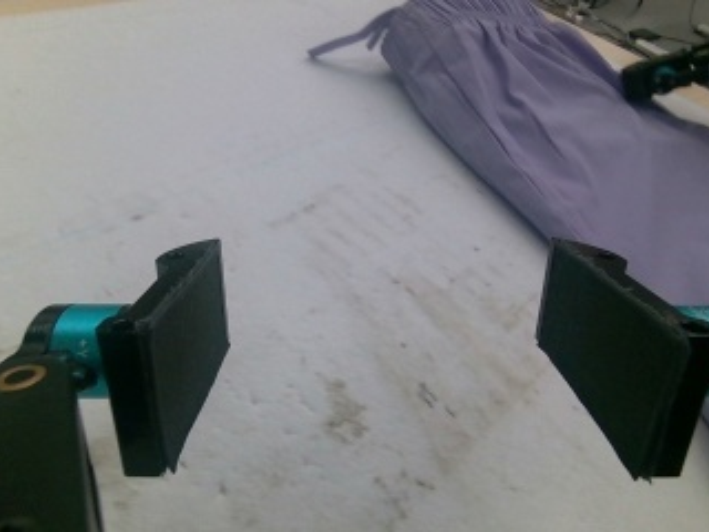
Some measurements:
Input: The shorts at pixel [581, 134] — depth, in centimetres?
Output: 30.5 centimetres
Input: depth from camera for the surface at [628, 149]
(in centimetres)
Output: 31.1 centimetres
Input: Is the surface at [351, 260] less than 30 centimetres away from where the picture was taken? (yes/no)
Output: Yes
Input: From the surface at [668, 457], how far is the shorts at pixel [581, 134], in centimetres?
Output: 27.2 centimetres
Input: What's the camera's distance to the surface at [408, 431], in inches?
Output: 6.3 inches
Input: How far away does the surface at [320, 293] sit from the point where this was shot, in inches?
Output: 7.6 inches
